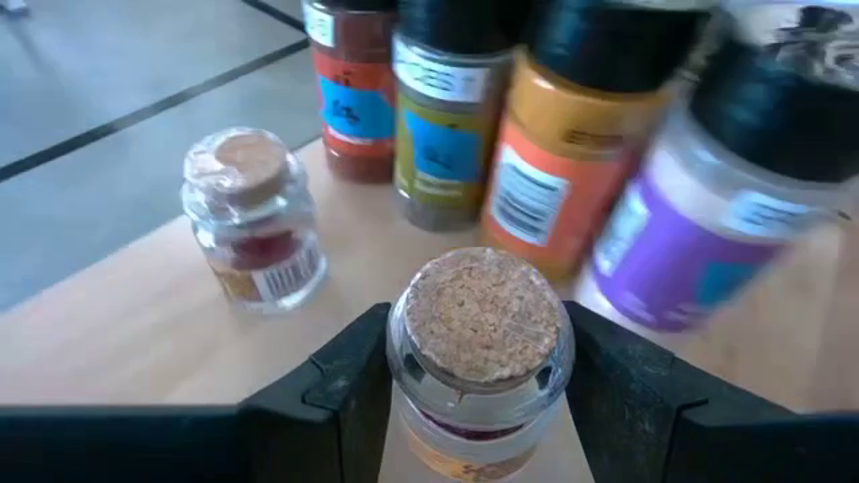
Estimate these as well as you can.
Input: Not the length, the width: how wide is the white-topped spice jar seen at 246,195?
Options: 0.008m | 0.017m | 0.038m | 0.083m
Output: 0.038m
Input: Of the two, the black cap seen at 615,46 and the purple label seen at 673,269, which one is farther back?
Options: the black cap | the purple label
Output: the purple label
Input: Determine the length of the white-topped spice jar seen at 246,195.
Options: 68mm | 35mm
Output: 68mm
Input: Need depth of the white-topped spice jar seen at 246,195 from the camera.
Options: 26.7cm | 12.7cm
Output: 12.7cm
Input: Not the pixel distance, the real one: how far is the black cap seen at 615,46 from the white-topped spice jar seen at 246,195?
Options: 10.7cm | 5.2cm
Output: 10.7cm
